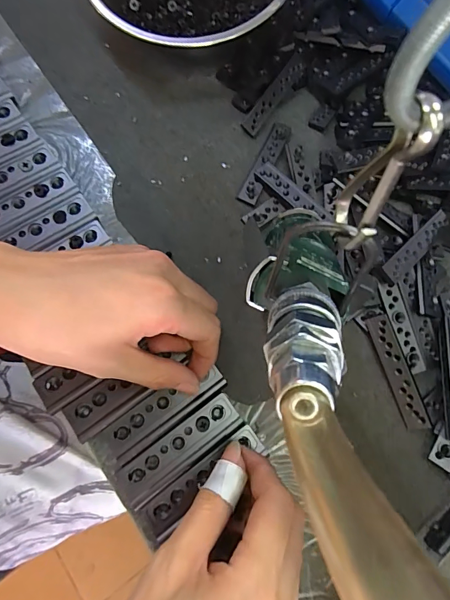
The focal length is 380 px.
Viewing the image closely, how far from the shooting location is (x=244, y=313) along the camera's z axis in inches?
12.29

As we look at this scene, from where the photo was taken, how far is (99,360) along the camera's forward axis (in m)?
0.230

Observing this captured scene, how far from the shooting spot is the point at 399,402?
0.301 meters

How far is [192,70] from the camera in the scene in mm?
355

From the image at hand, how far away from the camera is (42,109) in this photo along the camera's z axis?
340mm

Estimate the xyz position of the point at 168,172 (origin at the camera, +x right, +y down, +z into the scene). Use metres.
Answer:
(-0.050, -0.116, 0.334)

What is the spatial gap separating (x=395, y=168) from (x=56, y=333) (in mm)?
193

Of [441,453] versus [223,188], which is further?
[223,188]

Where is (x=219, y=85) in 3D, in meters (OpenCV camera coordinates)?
(-0.005, -0.212, 0.356)

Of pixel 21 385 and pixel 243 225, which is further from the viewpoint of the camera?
pixel 21 385

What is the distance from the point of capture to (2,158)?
32.1 cm

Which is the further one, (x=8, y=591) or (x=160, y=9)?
(x=8, y=591)

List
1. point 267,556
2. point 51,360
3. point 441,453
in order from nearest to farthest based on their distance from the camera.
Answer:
point 267,556 < point 51,360 < point 441,453

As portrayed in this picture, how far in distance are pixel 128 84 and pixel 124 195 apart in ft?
0.369

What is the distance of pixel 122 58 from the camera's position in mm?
354

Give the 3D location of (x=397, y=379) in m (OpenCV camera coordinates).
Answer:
(0.135, 0.059, 0.299)

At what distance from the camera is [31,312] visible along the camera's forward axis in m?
0.205

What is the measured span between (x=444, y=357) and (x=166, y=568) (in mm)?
241

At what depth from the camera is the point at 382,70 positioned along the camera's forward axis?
346 mm

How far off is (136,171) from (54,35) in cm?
17.1

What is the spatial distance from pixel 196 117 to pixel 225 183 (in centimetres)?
7.2

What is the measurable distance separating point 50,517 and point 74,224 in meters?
0.325

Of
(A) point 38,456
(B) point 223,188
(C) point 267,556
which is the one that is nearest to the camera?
(C) point 267,556
